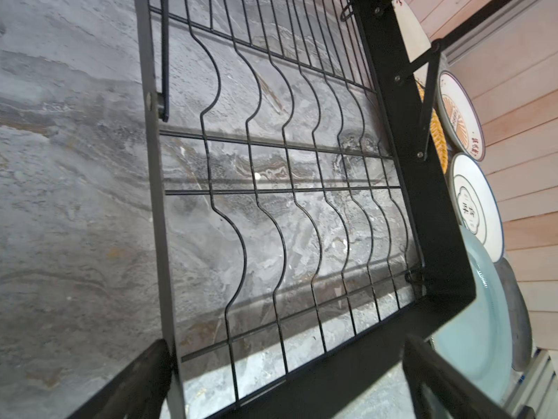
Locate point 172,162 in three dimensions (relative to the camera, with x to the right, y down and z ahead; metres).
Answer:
(-0.077, -0.031, 0.175)

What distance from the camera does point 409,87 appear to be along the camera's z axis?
285mm

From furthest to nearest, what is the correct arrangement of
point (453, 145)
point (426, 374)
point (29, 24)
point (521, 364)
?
1. point (453, 145)
2. point (521, 364)
3. point (29, 24)
4. point (426, 374)

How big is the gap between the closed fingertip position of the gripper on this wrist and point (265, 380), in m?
0.10

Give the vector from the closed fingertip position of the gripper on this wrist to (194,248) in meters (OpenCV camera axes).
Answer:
(-0.062, -0.027, 0.076)

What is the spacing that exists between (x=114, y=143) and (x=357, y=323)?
0.25m

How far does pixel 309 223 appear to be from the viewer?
0.23 m

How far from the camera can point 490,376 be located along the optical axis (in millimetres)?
315

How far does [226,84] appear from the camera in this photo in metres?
0.21

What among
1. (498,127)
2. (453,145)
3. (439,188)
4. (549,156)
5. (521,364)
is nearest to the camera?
(439,188)

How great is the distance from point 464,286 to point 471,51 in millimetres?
686

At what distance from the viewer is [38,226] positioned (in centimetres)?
13.1

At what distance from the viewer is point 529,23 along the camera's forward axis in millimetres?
536

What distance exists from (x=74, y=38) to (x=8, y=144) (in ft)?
0.26

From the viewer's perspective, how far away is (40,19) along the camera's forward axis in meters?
0.16

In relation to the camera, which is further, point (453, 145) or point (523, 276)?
point (523, 276)

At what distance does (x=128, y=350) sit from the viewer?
0.14m

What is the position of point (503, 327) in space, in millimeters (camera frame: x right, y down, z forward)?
(351, 173, 351)

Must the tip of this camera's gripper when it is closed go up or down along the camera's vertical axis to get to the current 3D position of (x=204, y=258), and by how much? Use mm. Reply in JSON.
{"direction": "up", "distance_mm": 20}

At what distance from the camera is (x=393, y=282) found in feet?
0.85

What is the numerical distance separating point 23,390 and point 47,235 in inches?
2.76

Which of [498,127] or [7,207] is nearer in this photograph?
[7,207]

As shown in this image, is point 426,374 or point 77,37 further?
point 77,37

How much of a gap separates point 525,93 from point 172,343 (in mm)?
830

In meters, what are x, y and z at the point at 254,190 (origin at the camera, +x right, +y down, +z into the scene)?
(-0.021, -0.015, 0.203)

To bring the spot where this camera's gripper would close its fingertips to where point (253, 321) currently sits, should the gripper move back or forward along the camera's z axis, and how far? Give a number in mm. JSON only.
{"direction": "forward", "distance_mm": 84}
